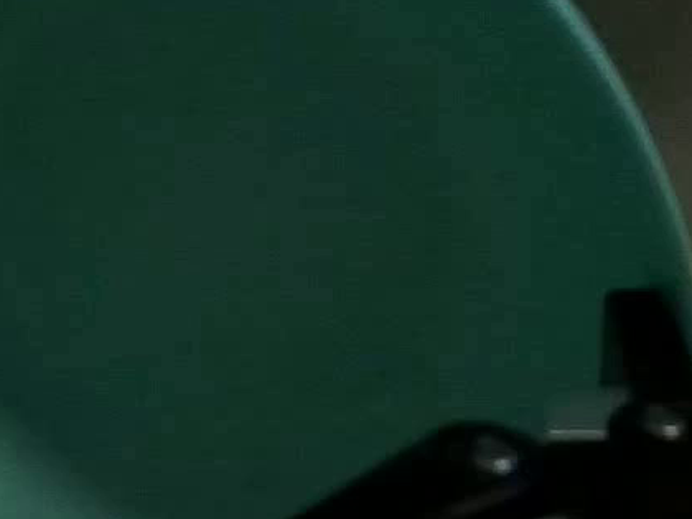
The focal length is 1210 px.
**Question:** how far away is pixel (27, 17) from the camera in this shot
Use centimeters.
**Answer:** 19.8

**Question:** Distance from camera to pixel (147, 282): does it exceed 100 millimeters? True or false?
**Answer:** True.

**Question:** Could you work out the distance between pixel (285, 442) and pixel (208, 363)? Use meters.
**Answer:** 0.021

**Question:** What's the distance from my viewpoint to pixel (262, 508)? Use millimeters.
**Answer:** 235

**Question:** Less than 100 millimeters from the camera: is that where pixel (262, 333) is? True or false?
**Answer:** False.

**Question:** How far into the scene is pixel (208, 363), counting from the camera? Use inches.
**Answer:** 9.0

